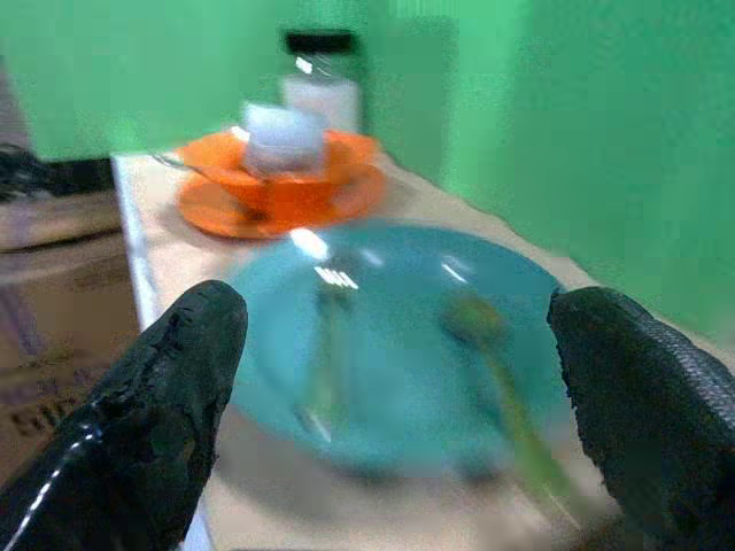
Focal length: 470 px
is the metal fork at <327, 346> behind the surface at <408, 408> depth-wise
Yep.
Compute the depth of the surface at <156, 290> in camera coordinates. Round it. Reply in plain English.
Relative to the camera, the surface at <156, 290> sits at a depth of 0.33 metres.
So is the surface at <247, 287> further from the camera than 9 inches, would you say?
Yep.
